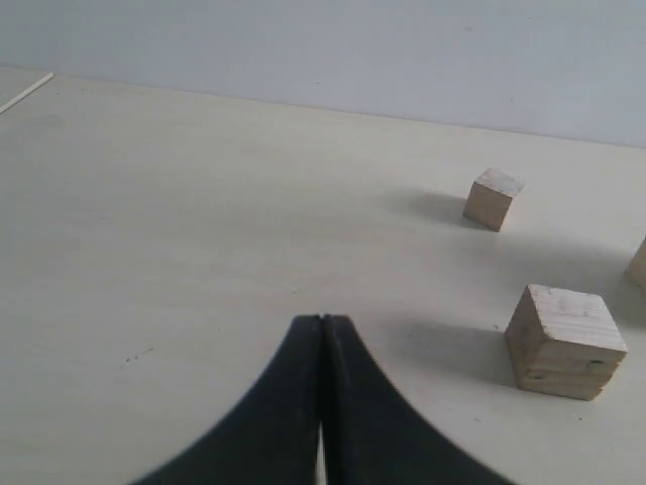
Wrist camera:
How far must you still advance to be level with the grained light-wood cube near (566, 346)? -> approximately 6.1 inches
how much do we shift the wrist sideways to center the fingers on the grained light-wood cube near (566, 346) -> 5.8 inches to the right
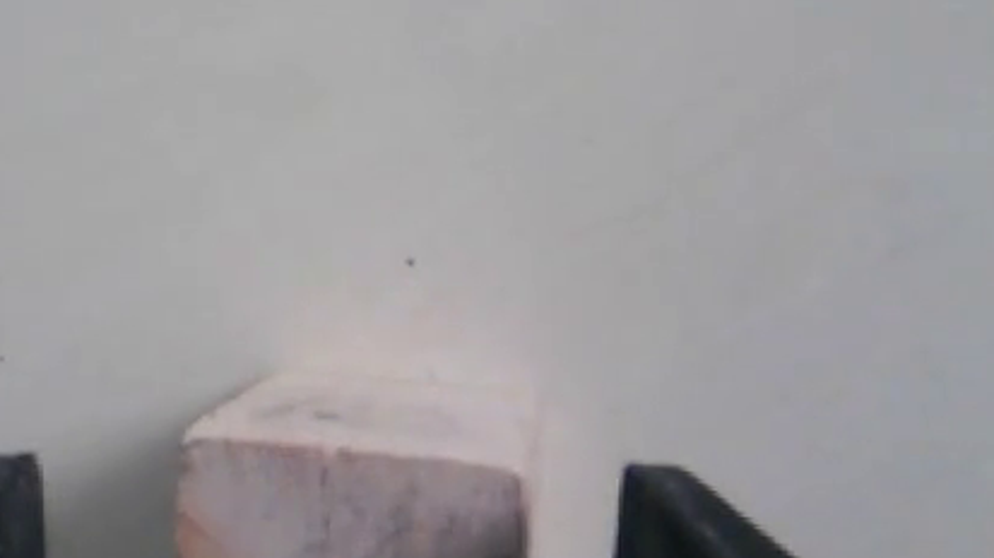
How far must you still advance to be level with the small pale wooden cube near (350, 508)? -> approximately 0.2 inches
